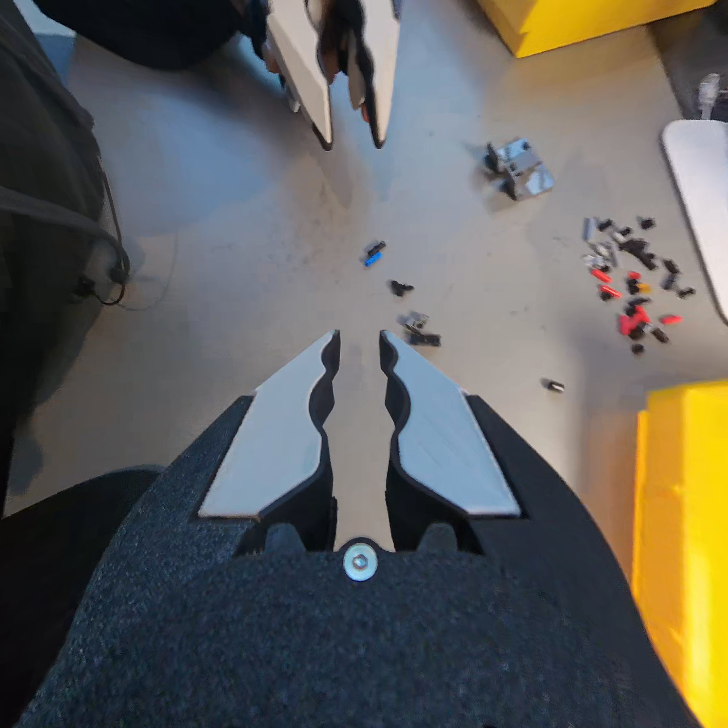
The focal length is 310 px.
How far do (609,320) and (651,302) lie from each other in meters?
0.044

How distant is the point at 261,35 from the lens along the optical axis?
222mm

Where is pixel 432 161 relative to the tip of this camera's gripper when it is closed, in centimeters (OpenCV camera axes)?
(6.2, -16.8, 12.2)

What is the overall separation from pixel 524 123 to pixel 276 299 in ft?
0.953

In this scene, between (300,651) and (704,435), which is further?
(704,435)

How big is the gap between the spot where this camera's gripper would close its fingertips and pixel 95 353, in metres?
0.202

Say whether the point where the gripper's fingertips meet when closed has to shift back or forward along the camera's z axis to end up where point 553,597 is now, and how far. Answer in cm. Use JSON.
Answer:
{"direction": "back", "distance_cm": 10.2}

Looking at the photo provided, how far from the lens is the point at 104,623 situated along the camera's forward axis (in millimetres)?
48

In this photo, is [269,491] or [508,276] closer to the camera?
[269,491]

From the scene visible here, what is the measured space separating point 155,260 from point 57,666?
0.256m

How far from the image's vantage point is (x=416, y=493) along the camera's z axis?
0.069m

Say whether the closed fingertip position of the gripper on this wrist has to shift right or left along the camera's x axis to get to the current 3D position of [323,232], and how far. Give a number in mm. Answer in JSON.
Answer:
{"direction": "left", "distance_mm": 33}

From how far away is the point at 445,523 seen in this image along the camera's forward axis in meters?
0.065

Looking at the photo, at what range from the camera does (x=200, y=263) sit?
238 mm

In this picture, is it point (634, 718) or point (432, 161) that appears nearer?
point (634, 718)

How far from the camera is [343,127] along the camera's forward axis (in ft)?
0.906

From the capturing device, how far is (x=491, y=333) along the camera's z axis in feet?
0.798

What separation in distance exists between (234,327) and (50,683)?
20.8 cm

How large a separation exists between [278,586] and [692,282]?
38.5 cm

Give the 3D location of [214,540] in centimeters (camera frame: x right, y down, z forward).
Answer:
(-2.9, 3.4, 5.8)

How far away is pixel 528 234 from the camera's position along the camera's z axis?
26.6cm

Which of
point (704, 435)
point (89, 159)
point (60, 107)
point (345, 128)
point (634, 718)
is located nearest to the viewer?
point (634, 718)

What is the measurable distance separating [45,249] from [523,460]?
0.285m

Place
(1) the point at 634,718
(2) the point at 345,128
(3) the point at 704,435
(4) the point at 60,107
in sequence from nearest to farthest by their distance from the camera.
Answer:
(1) the point at 634,718 → (3) the point at 704,435 → (4) the point at 60,107 → (2) the point at 345,128

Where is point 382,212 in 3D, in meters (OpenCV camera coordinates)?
(0.016, -0.129, 0.260)

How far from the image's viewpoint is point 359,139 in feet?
0.901

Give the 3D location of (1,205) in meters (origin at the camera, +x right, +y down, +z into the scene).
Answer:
(-0.191, -0.084, 0.161)
